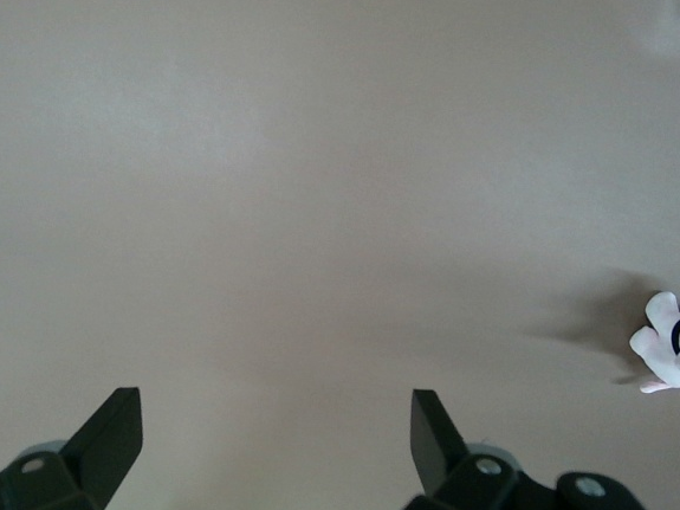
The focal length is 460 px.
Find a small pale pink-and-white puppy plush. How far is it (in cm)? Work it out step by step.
Pixel: (658, 344)
Edges: (654, 296), (654, 391)
Span in pixels = 391 − 296 = 95 px
Physical span ≈ 12.7 cm
Depth = focal length × physical span ÷ span in pixels = 460 × 12.7 ÷ 95 = 61.5 cm
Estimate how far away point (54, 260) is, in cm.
64.6
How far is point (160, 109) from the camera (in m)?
0.617
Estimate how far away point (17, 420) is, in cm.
67.8
